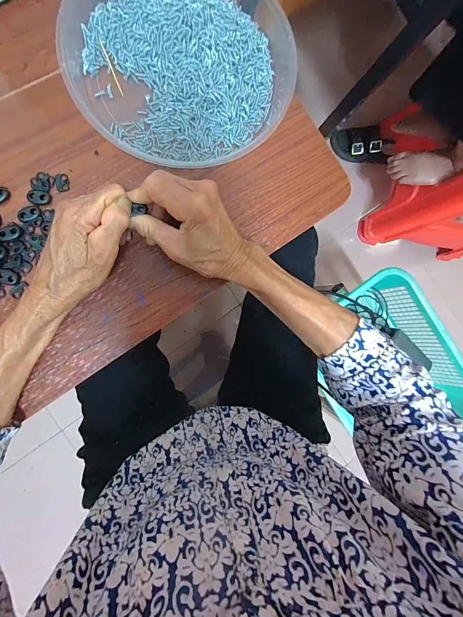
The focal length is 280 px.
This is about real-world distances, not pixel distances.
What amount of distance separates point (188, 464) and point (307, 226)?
0.312 m

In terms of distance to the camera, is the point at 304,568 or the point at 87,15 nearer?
the point at 304,568

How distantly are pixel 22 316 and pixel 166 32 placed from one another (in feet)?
1.070

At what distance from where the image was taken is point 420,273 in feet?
3.687

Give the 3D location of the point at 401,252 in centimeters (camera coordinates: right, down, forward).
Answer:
(63.9, -22.8, 110.6)

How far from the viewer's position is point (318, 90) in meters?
1.022

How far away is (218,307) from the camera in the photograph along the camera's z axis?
40.54 inches

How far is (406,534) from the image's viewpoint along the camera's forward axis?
22.6 cm

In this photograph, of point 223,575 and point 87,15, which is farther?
point 87,15

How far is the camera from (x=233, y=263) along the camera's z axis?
10.22 inches

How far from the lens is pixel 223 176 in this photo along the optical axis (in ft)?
1.014

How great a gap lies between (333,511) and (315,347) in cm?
14.2

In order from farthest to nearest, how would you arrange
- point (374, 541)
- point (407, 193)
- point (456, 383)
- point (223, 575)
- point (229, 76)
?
point (407, 193) > point (456, 383) > point (229, 76) > point (374, 541) > point (223, 575)

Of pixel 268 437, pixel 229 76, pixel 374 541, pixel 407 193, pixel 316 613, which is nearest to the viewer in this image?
pixel 316 613

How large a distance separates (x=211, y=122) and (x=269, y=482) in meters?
0.378

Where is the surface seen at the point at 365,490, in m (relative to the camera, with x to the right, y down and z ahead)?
(0.110, 0.149, 0.263)

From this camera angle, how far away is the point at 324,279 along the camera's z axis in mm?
987

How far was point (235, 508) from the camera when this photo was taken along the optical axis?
0.923 feet

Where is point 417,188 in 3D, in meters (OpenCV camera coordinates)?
(0.515, -0.346, 0.800)

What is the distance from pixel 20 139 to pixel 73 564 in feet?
1.297

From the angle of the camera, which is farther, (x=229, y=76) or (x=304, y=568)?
(x=229, y=76)

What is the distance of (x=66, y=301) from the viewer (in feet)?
0.757

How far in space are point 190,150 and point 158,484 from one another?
0.374m
